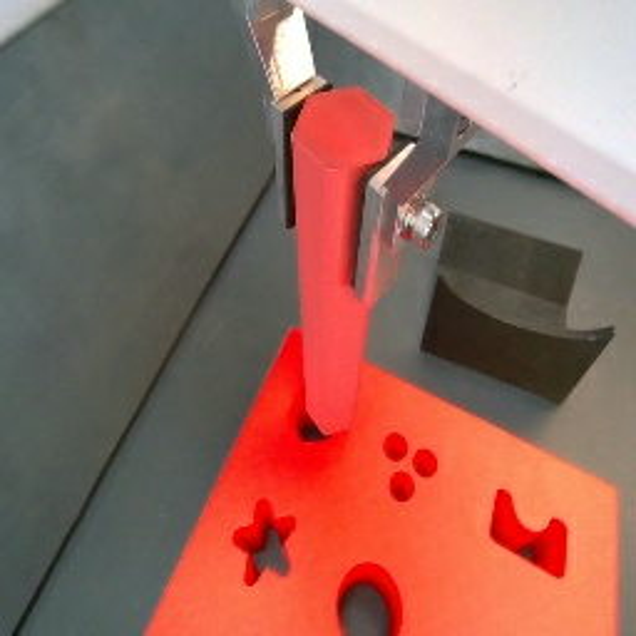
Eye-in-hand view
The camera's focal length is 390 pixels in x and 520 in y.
Please verify whether the lens is less than 10 centimetres from the surface at (x=535, y=503). Reply YES or NO.
NO
Checking: how far is the surface at (x=316, y=341) from my camera right now?
18 centimetres
How far away does the surface at (x=170, y=329) sit from the point where this was shot?
35 centimetres
